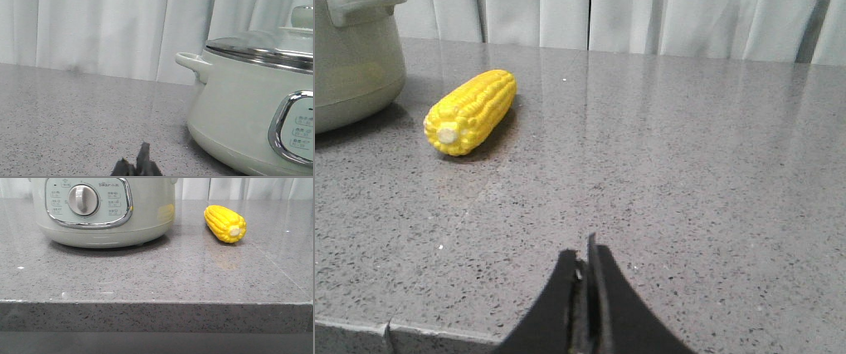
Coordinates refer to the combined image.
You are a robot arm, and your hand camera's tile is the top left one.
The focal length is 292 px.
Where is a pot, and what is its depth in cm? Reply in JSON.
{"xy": [258, 122], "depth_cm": 30.0}
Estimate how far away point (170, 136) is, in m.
0.435
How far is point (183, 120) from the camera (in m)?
0.508
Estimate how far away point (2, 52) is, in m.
0.755
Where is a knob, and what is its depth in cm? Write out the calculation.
Location: (310, 16)
Opposite edges: (309, 28), (311, 6)
Size in the image = sqrt((311 - 309)^2 + (28 - 6)^2) = 22 px
Actual size: about 2.5 cm
Depth = focal length * actual size / size in the image = 292 * 2.5 / 22 = 33.2 cm
